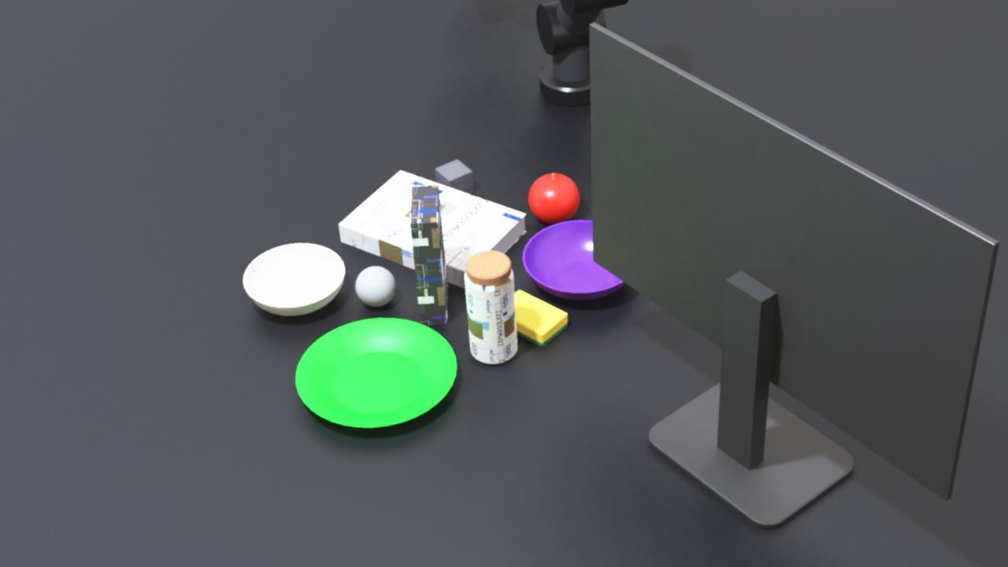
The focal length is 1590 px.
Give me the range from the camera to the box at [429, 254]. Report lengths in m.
2.1 metres

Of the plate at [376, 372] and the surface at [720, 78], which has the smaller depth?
the plate at [376, 372]

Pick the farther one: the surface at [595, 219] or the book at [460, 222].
the book at [460, 222]

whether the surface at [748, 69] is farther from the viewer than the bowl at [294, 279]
yep

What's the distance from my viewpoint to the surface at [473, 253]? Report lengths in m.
2.3 metres

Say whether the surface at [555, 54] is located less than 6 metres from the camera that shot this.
yep

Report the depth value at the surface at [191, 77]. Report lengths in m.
2.7 metres

